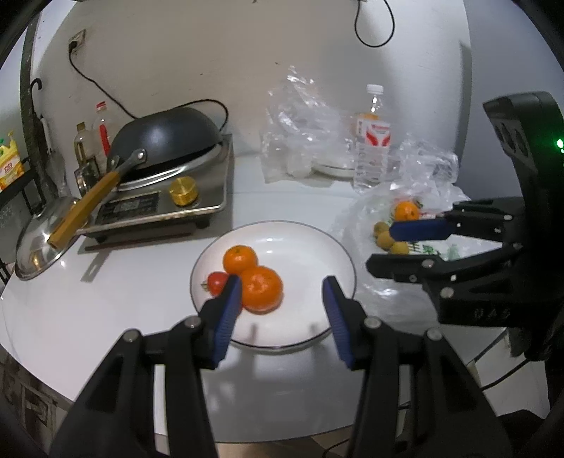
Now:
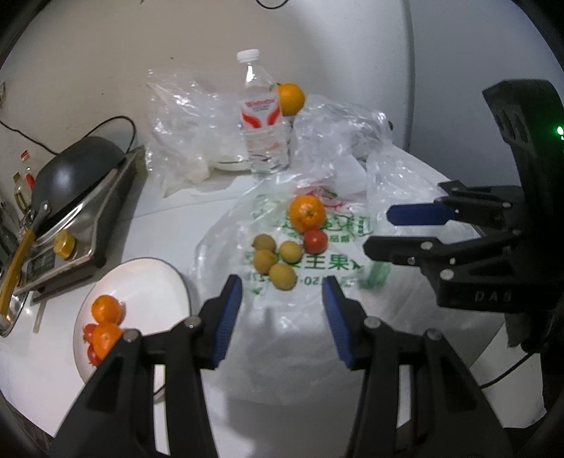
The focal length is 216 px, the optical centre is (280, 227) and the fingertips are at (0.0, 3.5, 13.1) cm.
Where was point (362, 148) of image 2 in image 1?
[438, 178]
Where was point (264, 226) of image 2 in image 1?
[378, 218]
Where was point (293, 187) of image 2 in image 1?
[398, 194]
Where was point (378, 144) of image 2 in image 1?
[448, 176]
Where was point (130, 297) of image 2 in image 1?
[271, 252]
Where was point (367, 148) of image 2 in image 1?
[441, 178]
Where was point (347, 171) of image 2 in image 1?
[433, 191]
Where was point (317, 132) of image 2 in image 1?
[416, 160]
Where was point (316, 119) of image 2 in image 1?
[414, 150]
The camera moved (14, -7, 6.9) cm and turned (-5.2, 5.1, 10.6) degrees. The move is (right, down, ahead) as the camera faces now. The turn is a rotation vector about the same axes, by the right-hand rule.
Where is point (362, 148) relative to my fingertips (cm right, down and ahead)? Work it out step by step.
Same point in image 1: (438, 178)
Lens distortion: too large to triangulate
Depth ~ 27.3 cm
Right of the camera ~ 11.6 cm
Down from the camera ~ -11.1 cm
From the fingertips = (right, down, depth) - fingertips = (11.6, -11.1, 27.3) - (0.0, 3.5, 13.1) = (11.6, -14.6, 14.2) cm
Between the fingers? no
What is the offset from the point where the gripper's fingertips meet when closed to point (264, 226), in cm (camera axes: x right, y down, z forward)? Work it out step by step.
Same point in image 1: (378, 218)
Lens distortion: too large to triangulate
Depth ~ 26.8 cm
Right of the camera = (x - centre x) * depth / focal length = (264 - 280) * 26.8 / 216 = -2.0 cm
Down from the camera = (y - centre y) * depth / focal length = (226 - 227) * 26.8 / 216 = -0.1 cm
From the fingertips = (right, down, depth) - fingertips = (-2.0, -0.1, 26.8) - (0.0, 3.5, 13.1) = (-2.0, -3.6, 13.7) cm
Between the fingers? no
